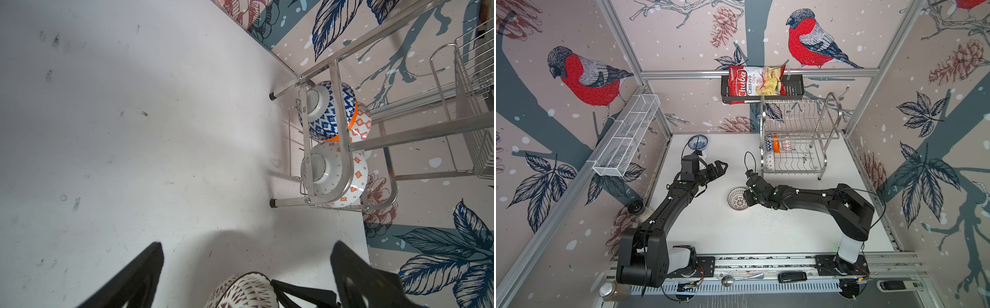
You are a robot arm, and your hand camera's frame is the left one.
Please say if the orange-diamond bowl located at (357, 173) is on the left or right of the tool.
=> right
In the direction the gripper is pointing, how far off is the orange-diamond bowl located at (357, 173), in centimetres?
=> 16.3 cm
